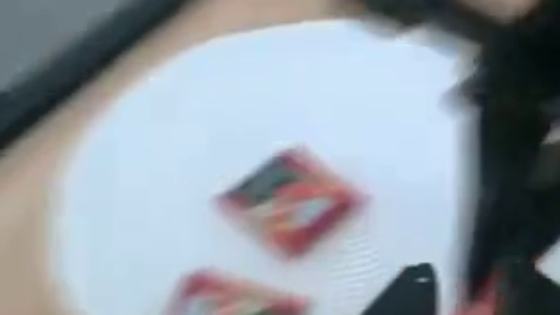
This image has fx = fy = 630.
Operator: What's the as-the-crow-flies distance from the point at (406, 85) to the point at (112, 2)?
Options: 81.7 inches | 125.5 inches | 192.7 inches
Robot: 81.7 inches
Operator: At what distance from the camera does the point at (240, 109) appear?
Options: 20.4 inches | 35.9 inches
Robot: 20.4 inches
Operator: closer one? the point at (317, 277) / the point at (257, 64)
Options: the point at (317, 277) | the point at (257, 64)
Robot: the point at (317, 277)
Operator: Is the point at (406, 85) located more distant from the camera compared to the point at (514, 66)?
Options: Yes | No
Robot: Yes
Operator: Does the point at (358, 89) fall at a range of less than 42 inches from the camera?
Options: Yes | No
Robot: Yes
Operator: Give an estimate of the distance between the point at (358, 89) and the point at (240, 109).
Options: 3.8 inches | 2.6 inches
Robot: 3.8 inches
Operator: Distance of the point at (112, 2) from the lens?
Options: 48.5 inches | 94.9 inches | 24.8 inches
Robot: 94.9 inches
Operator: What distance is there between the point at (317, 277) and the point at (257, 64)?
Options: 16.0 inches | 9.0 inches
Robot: 9.0 inches
